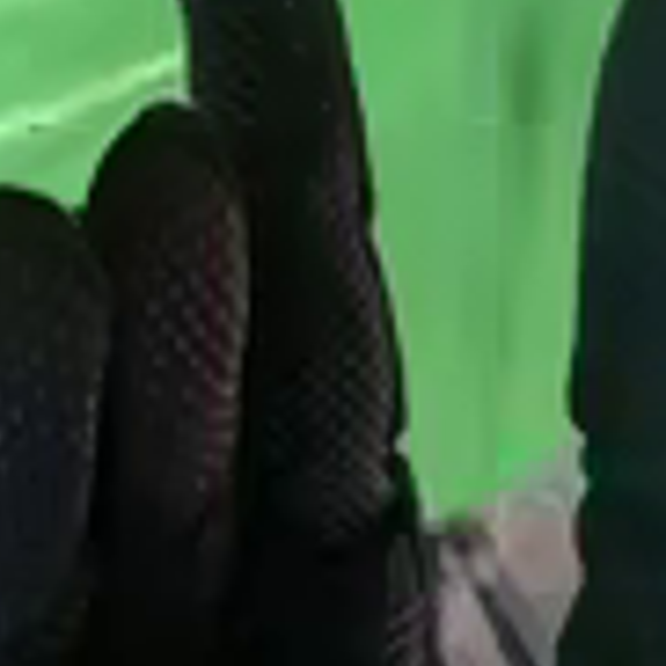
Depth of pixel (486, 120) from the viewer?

The picture puts pixel (486, 120) at a depth of 4.5 ft.

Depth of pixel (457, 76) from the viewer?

The picture puts pixel (457, 76) at a depth of 4.4 ft.

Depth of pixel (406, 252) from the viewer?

The picture puts pixel (406, 252) at a depth of 4.5 ft.

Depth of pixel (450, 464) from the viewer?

The picture puts pixel (450, 464) at a depth of 5.0 ft.

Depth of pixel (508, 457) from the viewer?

The picture puts pixel (508, 457) at a depth of 5.1 ft.

